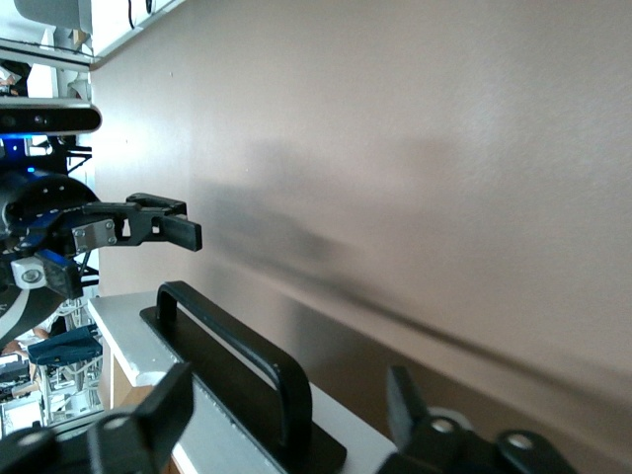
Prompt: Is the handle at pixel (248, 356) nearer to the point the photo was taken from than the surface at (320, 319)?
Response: yes

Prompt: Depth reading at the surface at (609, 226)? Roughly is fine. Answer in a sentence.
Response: The depth is 190mm.

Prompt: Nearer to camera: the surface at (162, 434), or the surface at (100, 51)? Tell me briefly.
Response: Going with the surface at (162, 434).

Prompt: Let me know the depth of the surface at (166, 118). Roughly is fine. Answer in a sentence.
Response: Its depth is about 662mm.

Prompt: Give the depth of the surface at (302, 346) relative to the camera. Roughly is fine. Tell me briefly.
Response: 402mm, roughly.

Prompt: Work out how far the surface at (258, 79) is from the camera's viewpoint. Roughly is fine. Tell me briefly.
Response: Depth: 428mm.

